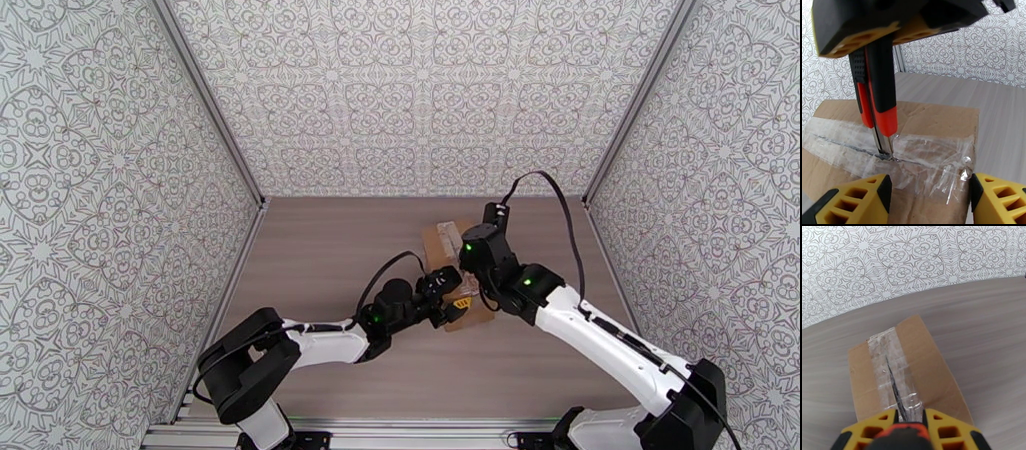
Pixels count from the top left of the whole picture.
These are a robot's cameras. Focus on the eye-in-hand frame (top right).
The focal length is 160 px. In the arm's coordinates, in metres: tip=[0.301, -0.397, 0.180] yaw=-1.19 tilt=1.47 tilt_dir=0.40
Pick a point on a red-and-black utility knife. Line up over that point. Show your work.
Red-and-black utility knife: pixel (878, 99)
Spot straight below the gripper: (930, 182)
Error right in the picture ~ -0.019 m
Error up in the picture ~ 0.020 m
Picture right, in the arm's axes = (cos(yaw), sin(yaw)) = (cos(-1.19), sin(-1.19)) = (0.372, -0.928)
Picture up, in the arm's axes = (-sin(yaw), cos(yaw)) = (0.928, 0.372)
Move = error right * picture right + error up * picture up = -0.019 * (0.372, -0.928) + 0.020 * (0.928, 0.372) = (0.011, 0.025) m
Target = tip + move = (0.301, -0.397) + (0.011, 0.025) = (0.312, -0.372) m
Distance to move = sqrt(0.011**2 + 0.025**2) = 0.027 m
Lined up before the move (within 0.02 m)? 0.027 >= 0.02, so no
